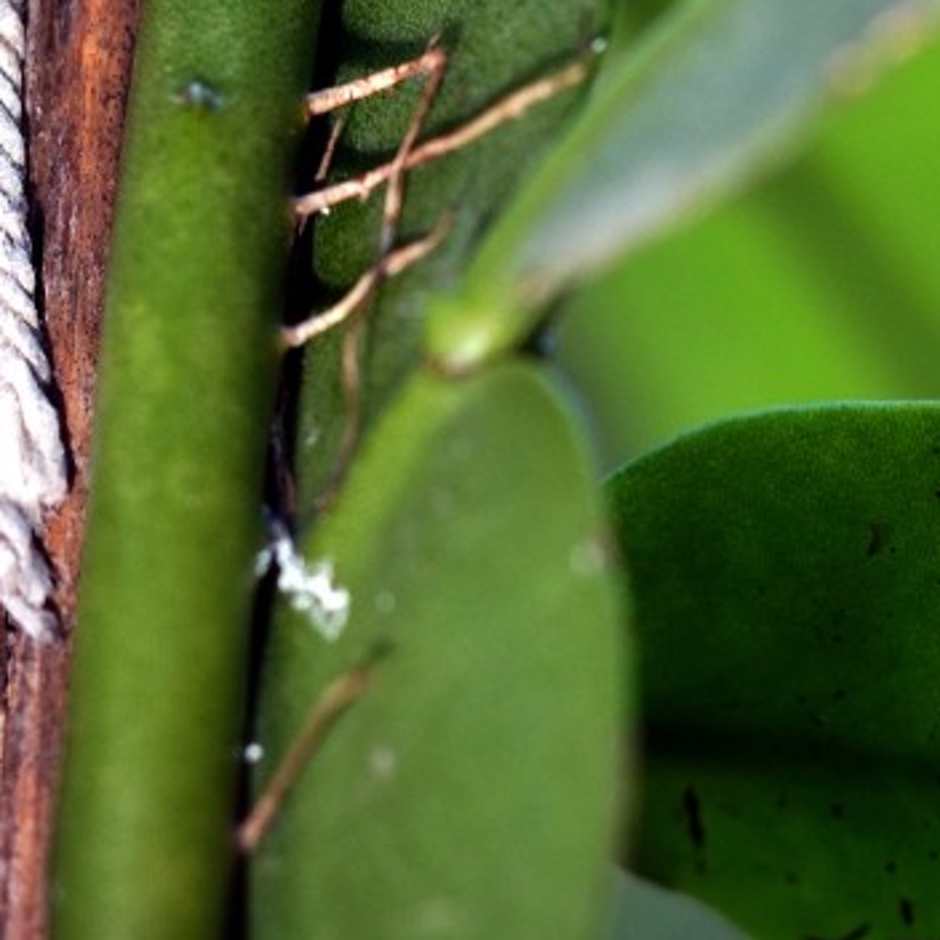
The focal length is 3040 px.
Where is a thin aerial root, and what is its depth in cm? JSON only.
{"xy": [444, 140], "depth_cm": 17.5}
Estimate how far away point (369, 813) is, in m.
0.16
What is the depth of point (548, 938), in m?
0.15
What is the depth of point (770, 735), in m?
0.18
